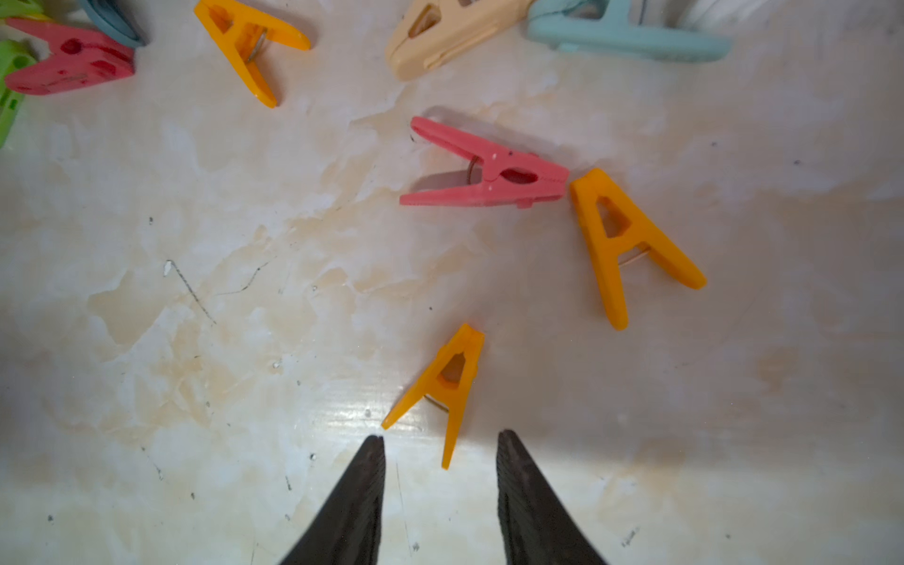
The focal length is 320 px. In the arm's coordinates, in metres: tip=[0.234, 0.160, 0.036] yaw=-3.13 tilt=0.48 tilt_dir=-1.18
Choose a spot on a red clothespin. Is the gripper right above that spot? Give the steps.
Red clothespin: at (86, 61)
Where the gripper would land: (457, 419)
Error right in the image ≈ -0.157 m
Error up in the image ≈ 0.133 m
Image right, in the arm's axes = (cos(yaw), sin(yaw)) = (cos(-3.13), sin(-3.13)) = (-1.000, -0.012)
Image up, in the arm's axes = (-sin(yaw), cos(yaw)) = (0.012, -1.000)
Move = error right · image right + error up · image up = -0.157 · (-1.000, -0.012) + 0.133 · (0.012, -1.000) = (0.159, -0.131) m
Goal = tip + move = (0.234, 0.160) + (0.159, -0.131) = (0.393, 0.029) m
Length of the move = √(0.159² + (-0.131)²) = 0.206 m
Lined up (within 0.02 m)? 0.206 ≥ 0.02, so no
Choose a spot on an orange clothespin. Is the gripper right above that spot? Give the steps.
Orange clothespin: at (594, 189)
Where the gripper would land: (457, 419)
Error right in the image ≈ 0.046 m
Error up in the image ≈ 0.078 m
Image right, in the arm's axes = (cos(yaw), sin(yaw)) = (cos(-3.13), sin(-3.13)) = (-1.000, -0.012)
Image up, in the arm's axes = (-sin(yaw), cos(yaw)) = (0.012, -1.000)
Move = error right · image right + error up · image up = 0.046 · (-1.000, -0.012) + 0.078 · (0.012, -1.000) = (-0.045, -0.079) m
Goal = tip + move = (0.234, 0.160) + (-0.045, -0.079) = (0.189, 0.081) m
Length of the move = √((-0.045)² + (-0.079)²) = 0.091 m
Lined up (within 0.02 m)? 0.091 ≥ 0.02, so no
